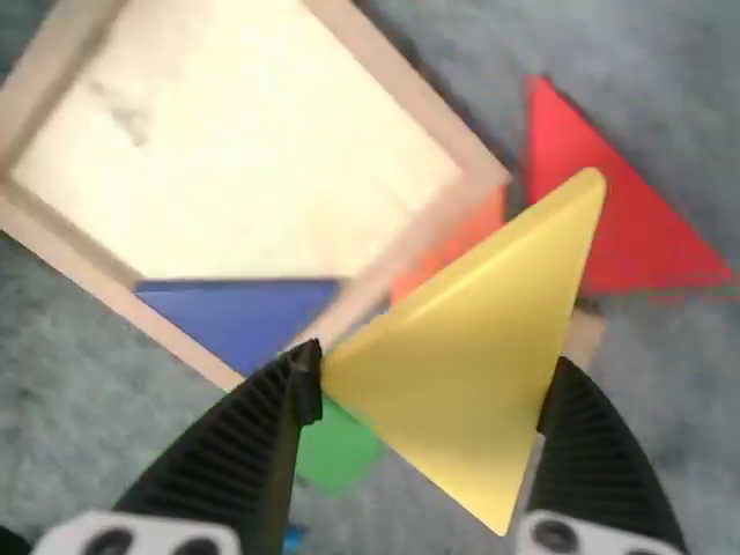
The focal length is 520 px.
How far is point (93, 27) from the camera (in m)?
0.14
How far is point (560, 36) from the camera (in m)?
0.15
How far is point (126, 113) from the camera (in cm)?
16.1
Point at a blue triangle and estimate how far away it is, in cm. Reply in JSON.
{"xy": [236, 318], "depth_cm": 17.4}
